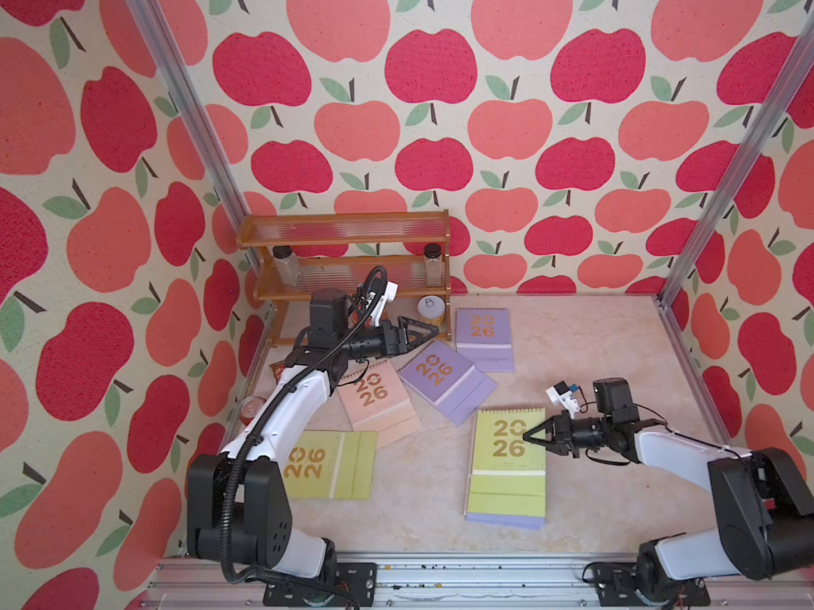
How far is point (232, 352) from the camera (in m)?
1.037
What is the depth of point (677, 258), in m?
1.166
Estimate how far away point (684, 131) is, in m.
0.915
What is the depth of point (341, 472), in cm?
88.2
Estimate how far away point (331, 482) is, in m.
0.867
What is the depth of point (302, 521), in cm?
83.4
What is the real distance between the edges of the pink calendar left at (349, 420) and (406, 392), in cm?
15.0
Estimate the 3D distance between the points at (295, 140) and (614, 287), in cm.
95.5
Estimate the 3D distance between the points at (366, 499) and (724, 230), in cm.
106.4
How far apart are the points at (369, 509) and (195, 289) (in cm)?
59.9
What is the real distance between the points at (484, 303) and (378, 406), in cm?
44.4
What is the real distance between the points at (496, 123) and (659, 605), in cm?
100.7
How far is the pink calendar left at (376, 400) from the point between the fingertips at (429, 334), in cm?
30.1
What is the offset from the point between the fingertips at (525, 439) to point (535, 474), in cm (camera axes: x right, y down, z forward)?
0.8, 5.3, -5.9
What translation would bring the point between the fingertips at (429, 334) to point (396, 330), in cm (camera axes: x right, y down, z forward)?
-5.3, -0.8, -8.1
